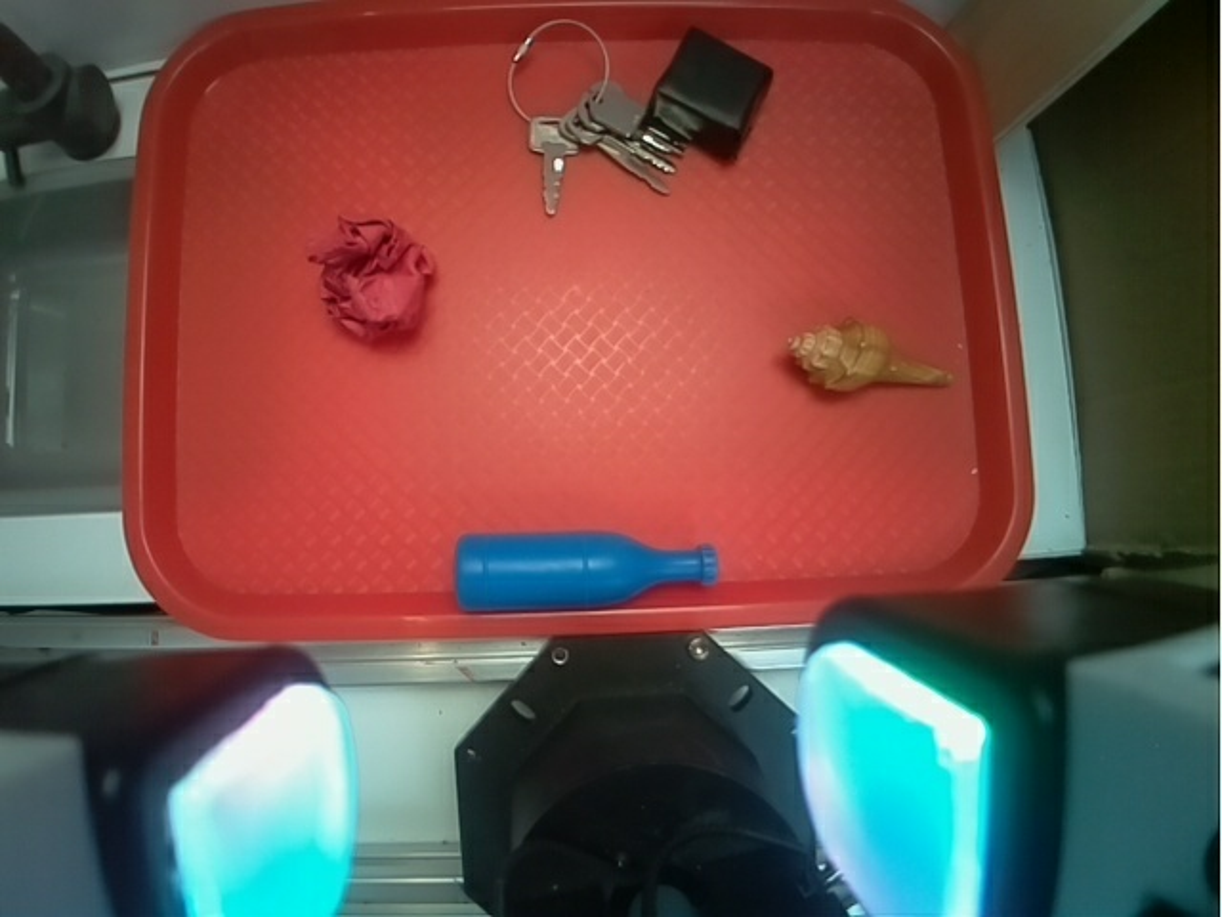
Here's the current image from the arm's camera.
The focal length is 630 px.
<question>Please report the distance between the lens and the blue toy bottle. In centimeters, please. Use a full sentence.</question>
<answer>Relative to the camera, the blue toy bottle sits at a depth of 25.0cm.</answer>
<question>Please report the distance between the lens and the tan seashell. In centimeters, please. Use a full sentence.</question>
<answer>Relative to the camera, the tan seashell sits at a depth of 27.8cm.</answer>
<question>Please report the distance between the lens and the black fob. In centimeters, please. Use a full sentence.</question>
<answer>Relative to the camera, the black fob sits at a depth of 28.1cm.</answer>
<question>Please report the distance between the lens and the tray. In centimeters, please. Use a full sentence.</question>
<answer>Relative to the camera, the tray sits at a depth of 29.0cm.</answer>
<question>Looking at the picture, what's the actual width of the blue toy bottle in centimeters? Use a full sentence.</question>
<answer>The breadth of the blue toy bottle is about 3.0cm.</answer>
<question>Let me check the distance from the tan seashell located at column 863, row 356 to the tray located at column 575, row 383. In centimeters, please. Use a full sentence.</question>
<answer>The real-world distance between the tan seashell and the tray is approximately 13.0cm.</answer>
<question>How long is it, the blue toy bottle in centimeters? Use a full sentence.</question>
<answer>Along its longest axis, the blue toy bottle measures 10.8cm.</answer>
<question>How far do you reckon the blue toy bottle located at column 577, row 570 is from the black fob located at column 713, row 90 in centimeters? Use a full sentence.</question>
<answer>Going straight from the blue toy bottle to the black fob covers 22.4cm.</answer>
